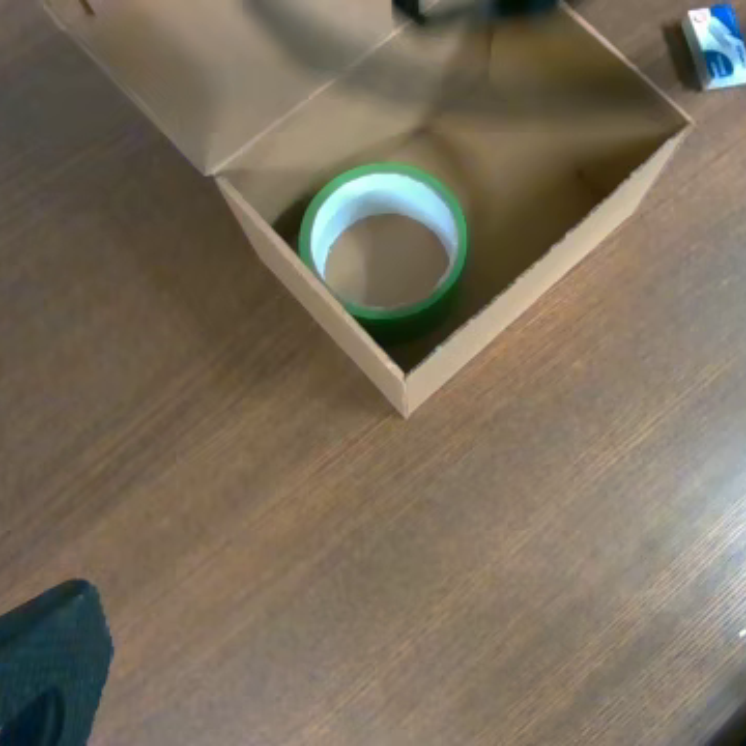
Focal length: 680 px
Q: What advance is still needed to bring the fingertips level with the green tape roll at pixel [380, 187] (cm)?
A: about 32.6 cm
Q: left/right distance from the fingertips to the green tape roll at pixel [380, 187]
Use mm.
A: left 37 mm
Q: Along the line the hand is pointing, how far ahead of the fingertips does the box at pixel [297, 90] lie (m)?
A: about 0.279 m
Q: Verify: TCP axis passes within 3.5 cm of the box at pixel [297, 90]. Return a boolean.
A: false
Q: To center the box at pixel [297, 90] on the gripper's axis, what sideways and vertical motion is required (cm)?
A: left 7.0 cm, then up 5.3 cm
